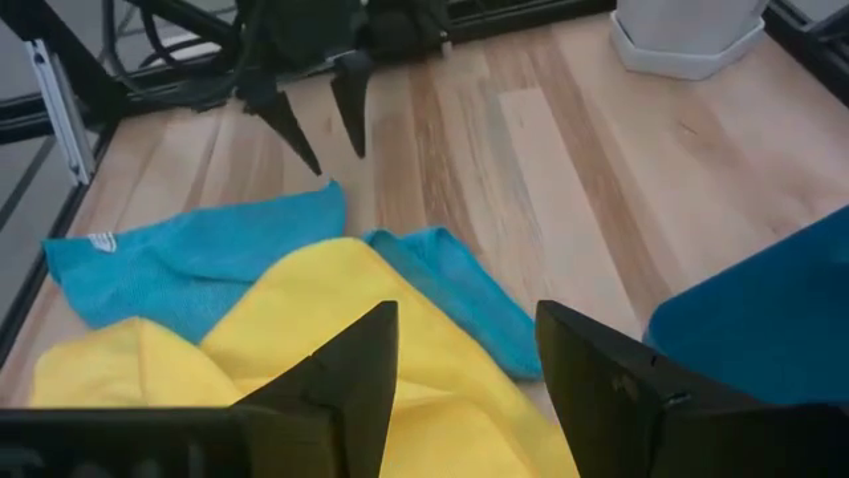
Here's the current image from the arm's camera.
Turning the photo upside down by spinning it 180 degrees, on which side would the blue towel near (183, 266) appear, left or right? -> right
Does a rightward nudge carry the blue towel near (183, 266) away from the centre or toward the centre of the image? -> toward the centre
